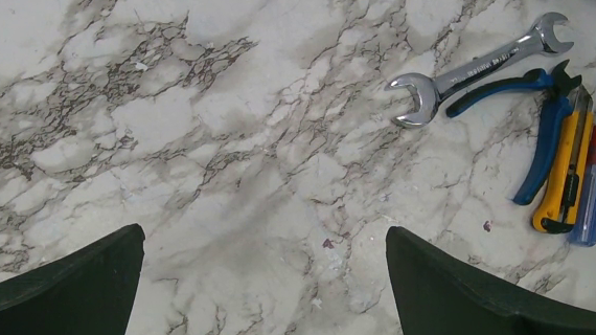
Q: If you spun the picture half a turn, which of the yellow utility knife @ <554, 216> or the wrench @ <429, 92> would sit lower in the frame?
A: the wrench
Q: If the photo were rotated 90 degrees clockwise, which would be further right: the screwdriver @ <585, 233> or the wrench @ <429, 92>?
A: the wrench
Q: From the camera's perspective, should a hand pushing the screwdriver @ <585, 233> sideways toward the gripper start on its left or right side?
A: right
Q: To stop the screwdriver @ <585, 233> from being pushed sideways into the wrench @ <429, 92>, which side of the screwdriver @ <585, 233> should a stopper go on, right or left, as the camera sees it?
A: left
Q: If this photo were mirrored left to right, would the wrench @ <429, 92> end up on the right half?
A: no
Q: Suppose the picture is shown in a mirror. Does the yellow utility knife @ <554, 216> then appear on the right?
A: no
